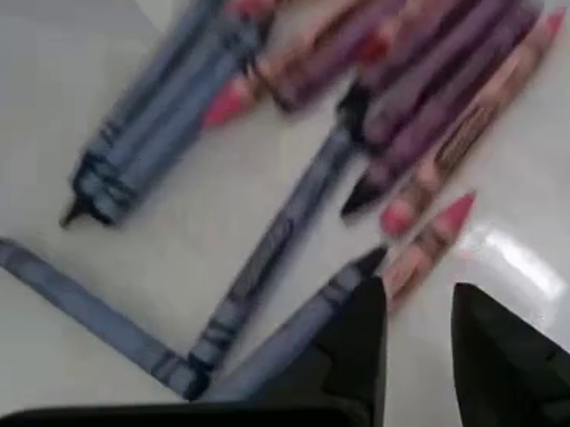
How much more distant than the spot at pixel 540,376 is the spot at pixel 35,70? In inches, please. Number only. 5.9
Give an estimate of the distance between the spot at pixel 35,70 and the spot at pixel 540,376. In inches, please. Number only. 8.2
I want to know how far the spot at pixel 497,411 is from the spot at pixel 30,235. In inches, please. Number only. 6.4
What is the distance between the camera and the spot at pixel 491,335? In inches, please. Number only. 2.9
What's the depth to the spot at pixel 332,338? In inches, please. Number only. 2.9
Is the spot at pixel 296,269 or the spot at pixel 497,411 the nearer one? spot at pixel 497,411
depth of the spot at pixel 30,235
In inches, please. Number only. 7.2
